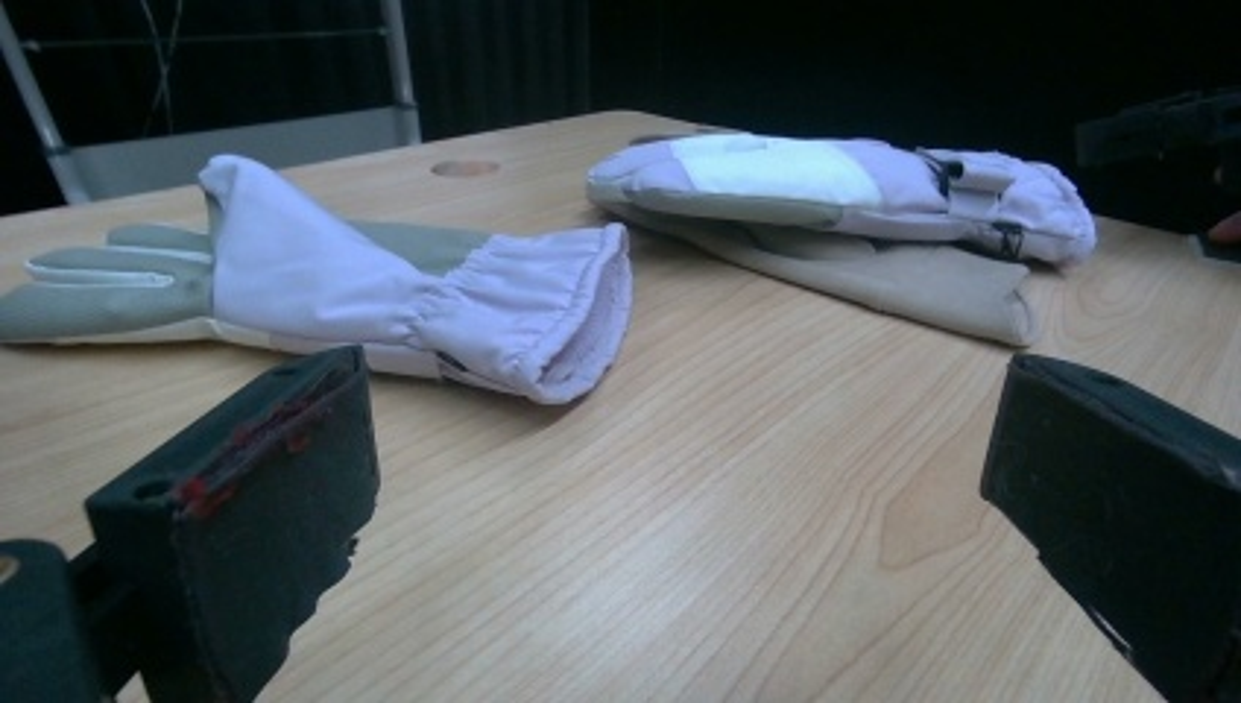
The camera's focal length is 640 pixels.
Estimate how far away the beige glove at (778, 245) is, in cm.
31.3
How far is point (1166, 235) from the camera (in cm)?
37.5
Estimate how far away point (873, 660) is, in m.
0.143
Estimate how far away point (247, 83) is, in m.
1.028
